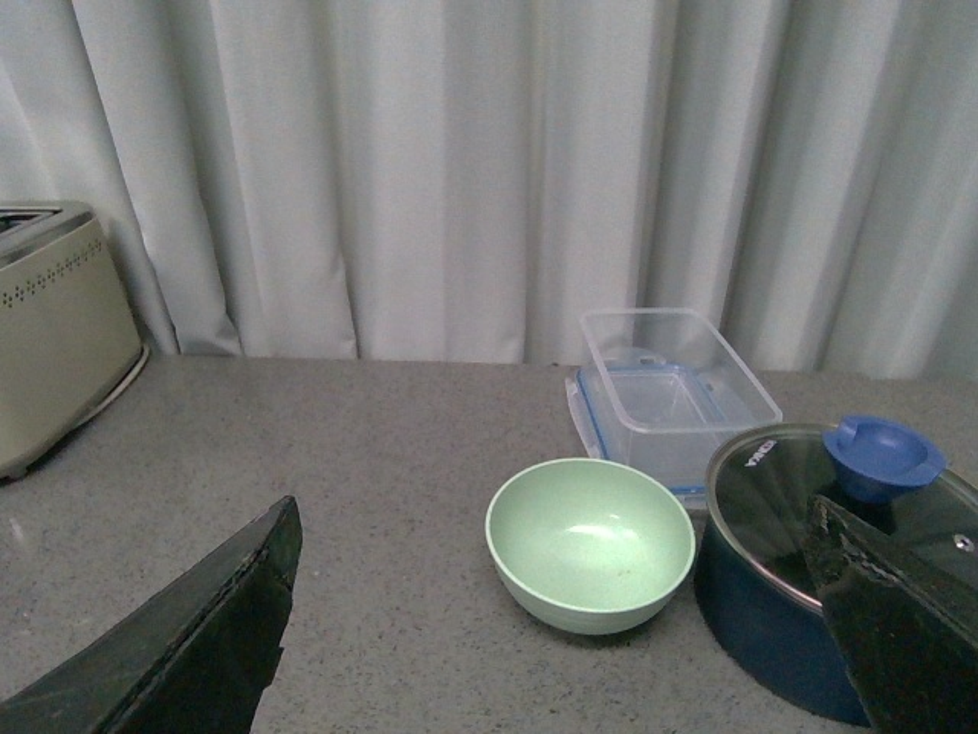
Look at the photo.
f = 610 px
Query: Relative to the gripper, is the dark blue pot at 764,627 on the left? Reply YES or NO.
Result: NO
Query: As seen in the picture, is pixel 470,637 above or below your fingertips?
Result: Below
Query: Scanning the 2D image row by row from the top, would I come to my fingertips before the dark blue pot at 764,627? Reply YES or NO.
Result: YES
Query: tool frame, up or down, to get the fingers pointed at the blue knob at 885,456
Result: Down
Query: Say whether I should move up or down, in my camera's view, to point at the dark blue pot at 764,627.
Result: Down
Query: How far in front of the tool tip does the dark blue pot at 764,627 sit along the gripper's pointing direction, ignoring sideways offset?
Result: 0.145 m
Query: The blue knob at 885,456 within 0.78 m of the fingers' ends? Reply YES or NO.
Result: YES
